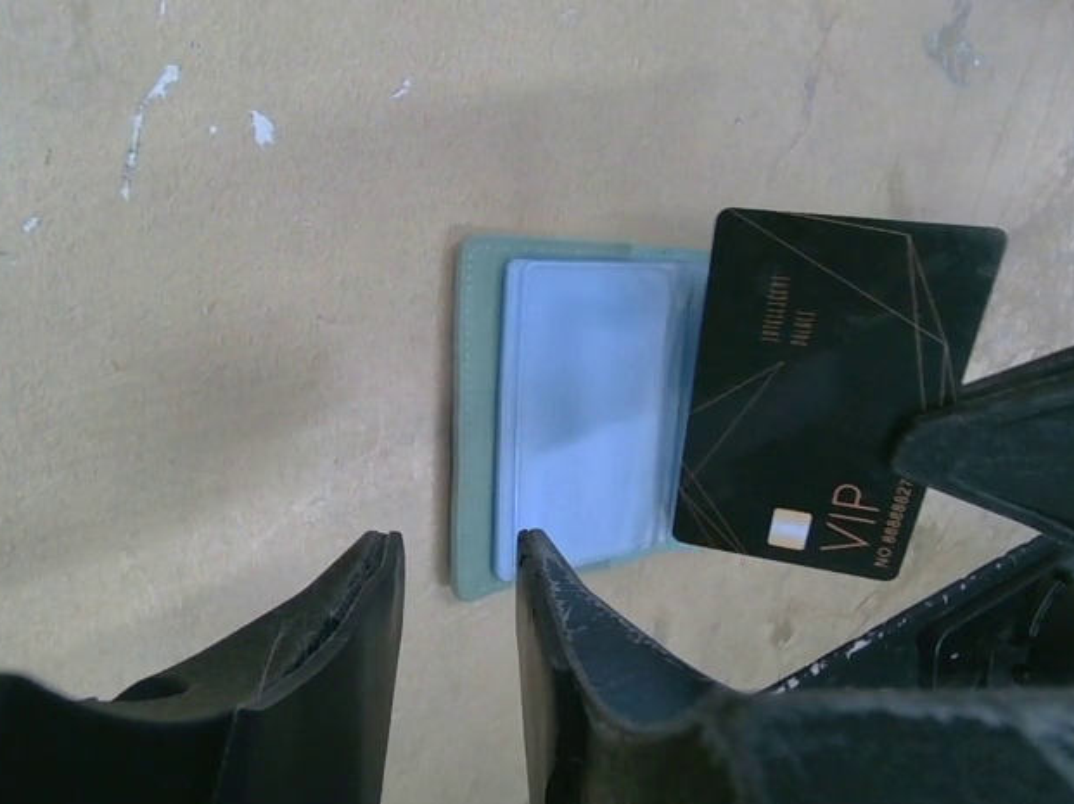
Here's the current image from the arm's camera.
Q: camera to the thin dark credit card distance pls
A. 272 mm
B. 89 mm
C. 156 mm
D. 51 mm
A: C
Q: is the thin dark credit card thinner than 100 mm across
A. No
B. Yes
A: B
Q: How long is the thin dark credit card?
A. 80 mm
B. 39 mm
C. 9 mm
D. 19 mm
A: A
